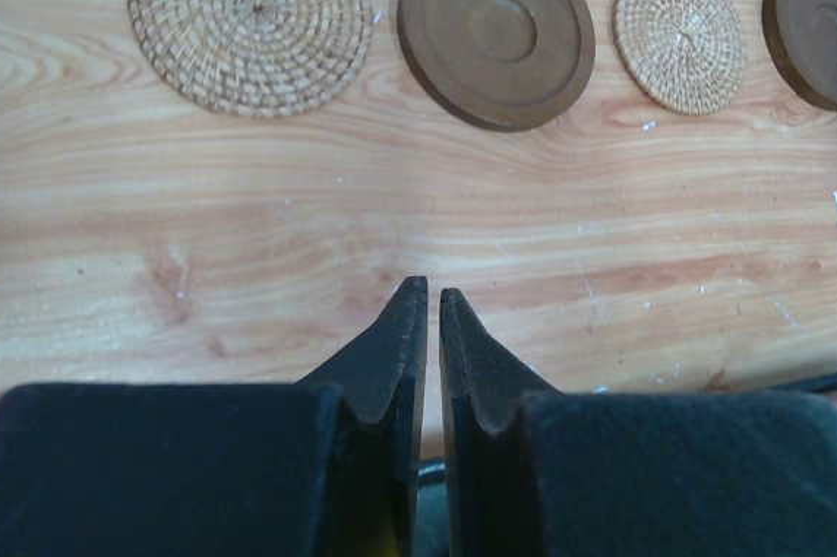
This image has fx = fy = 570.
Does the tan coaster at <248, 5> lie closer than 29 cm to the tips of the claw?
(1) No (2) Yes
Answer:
(2) Yes
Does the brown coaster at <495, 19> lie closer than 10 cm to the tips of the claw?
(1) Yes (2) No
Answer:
(2) No
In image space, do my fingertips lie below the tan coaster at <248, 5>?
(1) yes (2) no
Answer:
(1) yes
